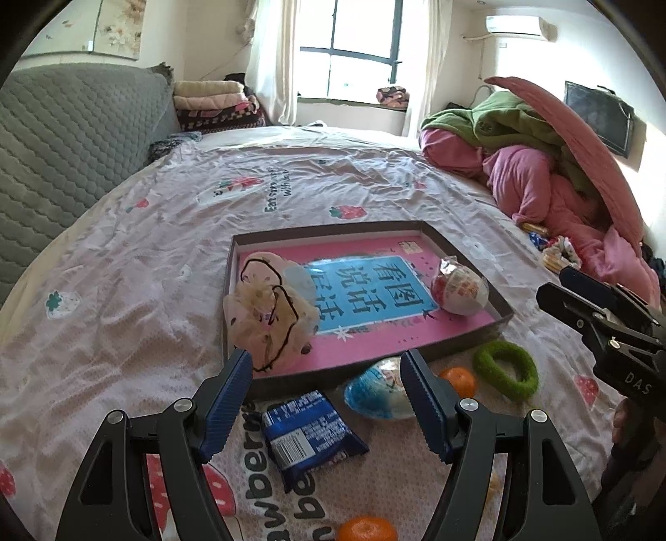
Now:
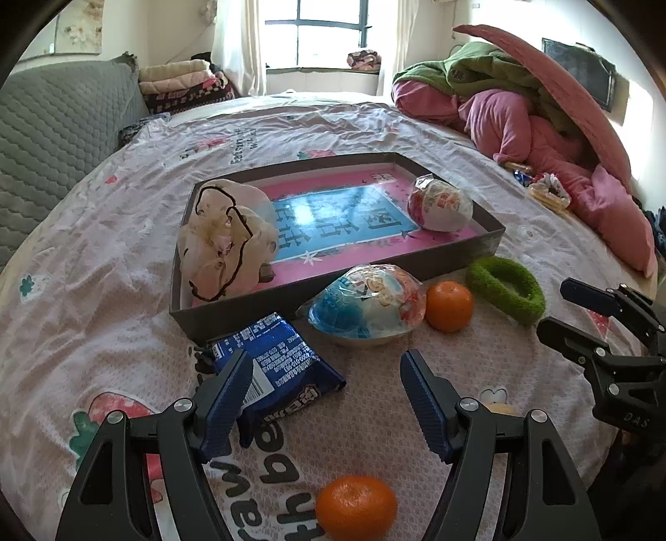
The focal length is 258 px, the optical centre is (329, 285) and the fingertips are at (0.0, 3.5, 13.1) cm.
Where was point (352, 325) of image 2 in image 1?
[379, 409]
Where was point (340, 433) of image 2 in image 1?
[359, 484]
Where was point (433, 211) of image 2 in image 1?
[453, 298]
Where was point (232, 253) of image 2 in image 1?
[277, 328]
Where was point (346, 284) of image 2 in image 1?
[378, 377]
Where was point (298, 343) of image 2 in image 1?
[335, 419]
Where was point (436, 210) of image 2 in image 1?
[456, 297]
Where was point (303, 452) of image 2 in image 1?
[329, 497]
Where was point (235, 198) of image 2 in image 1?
[281, 275]
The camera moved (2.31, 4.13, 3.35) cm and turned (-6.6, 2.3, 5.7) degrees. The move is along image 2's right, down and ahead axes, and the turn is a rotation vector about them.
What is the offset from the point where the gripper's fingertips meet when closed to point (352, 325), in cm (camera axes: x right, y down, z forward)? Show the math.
In image 1: (379, 409)
Lens distortion: too large to triangulate
Estimated depth ≈ 13.6 cm
Right of the camera = (x - centre x) · depth / focal length = (352 - 329) · 13.6 / 258 = 1.2 cm
Down from the camera = (y - centre y) · depth / focal length = (325 - 285) · 13.6 / 258 = 2.1 cm
Offset = (right, down, depth) - fingertips = (1.2, 2.1, 13.6) - (0.0, 3.5, 13.1) = (1.2, -1.4, 0.5) cm
Between the fingers? maybe
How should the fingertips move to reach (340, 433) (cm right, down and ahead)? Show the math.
In image 1: (359, 484)
Lens distortion: too large to triangulate
Estimated depth ≈ 12.7 cm
Right of the camera ≈ 0.6 cm
Down from the camera ≈ 8.3 cm
Offset = (right, down, depth) - fingertips = (0.6, 8.3, 12.7) - (0.0, 3.5, 13.1) = (0.6, 4.8, -0.4) cm
Between the fingers? no
